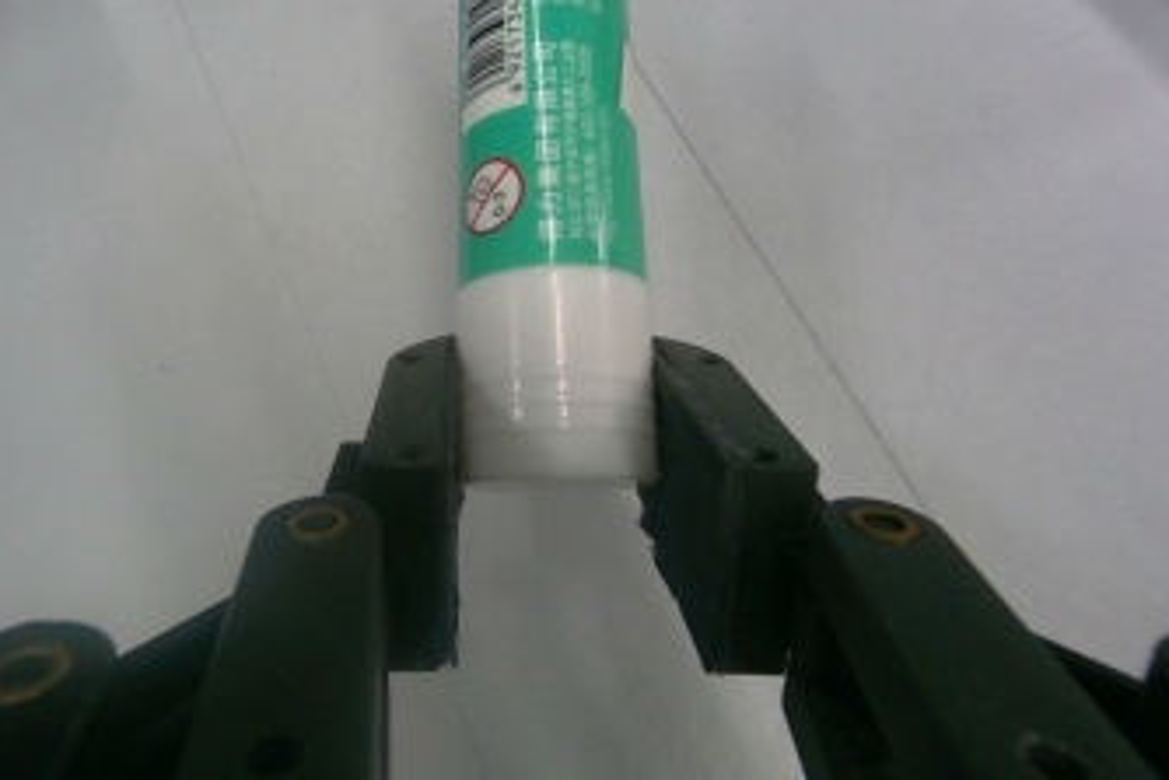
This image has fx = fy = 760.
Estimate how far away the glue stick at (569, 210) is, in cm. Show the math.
Actual span: about 2.1 cm
Opposite edges: (462, 215), (640, 207)
Apparent span = sqrt((640 - 462)^2 + (215 - 207)^2) = 178 px
Distance = focal length * actual span / apparent span = 760 * 2.1 / 178 = 9.0 cm
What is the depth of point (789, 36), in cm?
16.4
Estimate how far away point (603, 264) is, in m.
0.09
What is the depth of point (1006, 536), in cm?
13.2
